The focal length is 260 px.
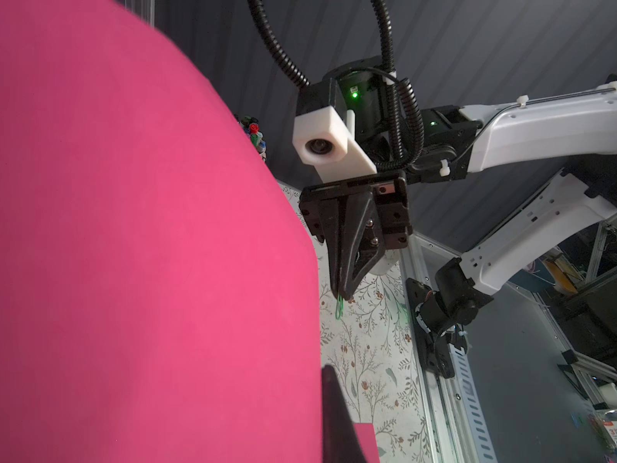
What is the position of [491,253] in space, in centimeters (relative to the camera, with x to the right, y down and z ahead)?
(30.2, 3.4, 41.6)

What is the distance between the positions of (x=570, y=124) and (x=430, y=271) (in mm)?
463

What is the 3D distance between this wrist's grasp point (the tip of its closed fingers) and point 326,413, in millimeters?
26

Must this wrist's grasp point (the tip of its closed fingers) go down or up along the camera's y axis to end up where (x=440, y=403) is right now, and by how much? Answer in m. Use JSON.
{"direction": "down", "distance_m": 0.221}

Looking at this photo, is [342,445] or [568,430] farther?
[568,430]

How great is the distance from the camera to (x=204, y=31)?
0.560 meters

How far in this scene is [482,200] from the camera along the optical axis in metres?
0.697

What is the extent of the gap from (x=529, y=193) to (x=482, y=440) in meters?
0.575

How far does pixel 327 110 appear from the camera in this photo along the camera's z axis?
18.0cm

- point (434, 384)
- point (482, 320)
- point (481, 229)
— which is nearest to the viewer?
point (434, 384)

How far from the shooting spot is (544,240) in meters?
0.366

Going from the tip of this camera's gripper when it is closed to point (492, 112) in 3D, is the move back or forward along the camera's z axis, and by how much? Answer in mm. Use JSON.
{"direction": "forward", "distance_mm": 191}

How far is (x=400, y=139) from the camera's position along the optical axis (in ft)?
0.850

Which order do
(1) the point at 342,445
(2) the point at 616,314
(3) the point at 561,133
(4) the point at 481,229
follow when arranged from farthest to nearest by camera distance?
(2) the point at 616,314 > (4) the point at 481,229 > (3) the point at 561,133 > (1) the point at 342,445

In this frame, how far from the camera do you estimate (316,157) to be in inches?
7.72

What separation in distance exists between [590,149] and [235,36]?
625 mm

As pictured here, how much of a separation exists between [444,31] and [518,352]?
2.244ft

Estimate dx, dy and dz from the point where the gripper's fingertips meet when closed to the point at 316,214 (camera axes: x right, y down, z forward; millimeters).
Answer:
(5, -65, 155)

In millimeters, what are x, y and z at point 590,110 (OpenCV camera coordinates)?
(292, -117, 256)

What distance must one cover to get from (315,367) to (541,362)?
0.825 m

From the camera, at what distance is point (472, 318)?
1.505 feet

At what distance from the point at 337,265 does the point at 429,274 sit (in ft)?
1.794

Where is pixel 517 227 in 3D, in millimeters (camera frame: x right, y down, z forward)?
(326, -6, 391)

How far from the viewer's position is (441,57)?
20.47 inches

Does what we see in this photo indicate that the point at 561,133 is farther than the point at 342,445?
Yes

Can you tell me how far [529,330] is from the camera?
26.72 inches
